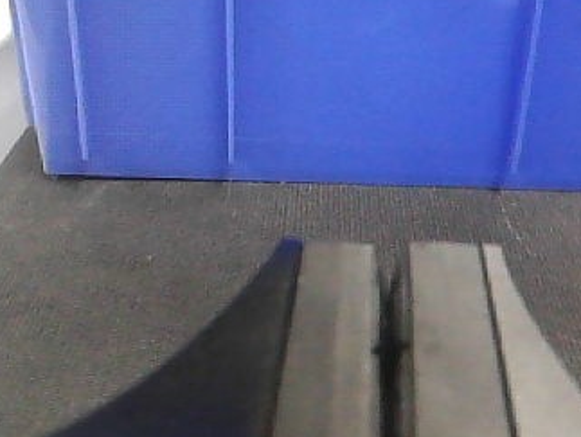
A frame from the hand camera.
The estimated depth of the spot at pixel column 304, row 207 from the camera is 40.7 cm.
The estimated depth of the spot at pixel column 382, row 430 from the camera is 8.2 cm.
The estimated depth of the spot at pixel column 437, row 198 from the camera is 41.9 cm.
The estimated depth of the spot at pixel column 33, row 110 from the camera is 43.2 cm.
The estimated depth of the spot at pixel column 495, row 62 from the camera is 39.2 cm.
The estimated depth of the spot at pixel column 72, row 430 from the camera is 8.0 cm.
